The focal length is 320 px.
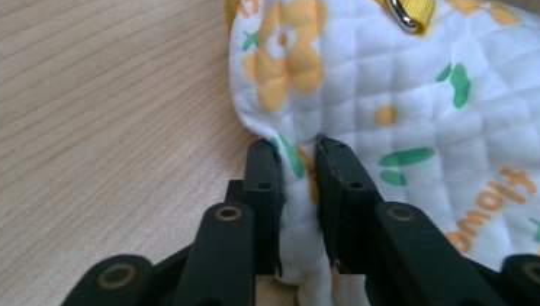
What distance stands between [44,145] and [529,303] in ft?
0.440

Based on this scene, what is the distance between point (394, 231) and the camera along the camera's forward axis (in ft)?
0.206

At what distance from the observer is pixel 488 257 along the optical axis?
0.077m

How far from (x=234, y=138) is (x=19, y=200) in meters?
0.074

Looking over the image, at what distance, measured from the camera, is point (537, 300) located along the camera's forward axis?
5.0 centimetres

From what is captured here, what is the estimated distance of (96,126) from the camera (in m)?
0.114

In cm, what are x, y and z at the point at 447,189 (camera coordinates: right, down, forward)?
(4.7, 1.0, 8.5)

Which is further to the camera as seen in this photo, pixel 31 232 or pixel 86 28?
pixel 86 28

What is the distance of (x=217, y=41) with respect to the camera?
141mm

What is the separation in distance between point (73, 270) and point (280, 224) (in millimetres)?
65

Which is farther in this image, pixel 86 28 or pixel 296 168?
pixel 86 28

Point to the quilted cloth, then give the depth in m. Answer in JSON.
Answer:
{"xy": [362, 81], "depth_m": 0.100}

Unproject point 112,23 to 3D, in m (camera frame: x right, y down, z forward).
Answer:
(-0.068, -0.056, 0.132)

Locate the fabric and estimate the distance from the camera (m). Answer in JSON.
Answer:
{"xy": [298, 163], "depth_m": 0.094}

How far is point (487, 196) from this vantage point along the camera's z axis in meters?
0.082

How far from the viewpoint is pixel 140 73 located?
12.6cm

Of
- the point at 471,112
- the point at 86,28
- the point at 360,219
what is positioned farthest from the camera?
the point at 86,28

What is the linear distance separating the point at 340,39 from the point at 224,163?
5.9 centimetres

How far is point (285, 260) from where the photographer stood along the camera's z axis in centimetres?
8.9
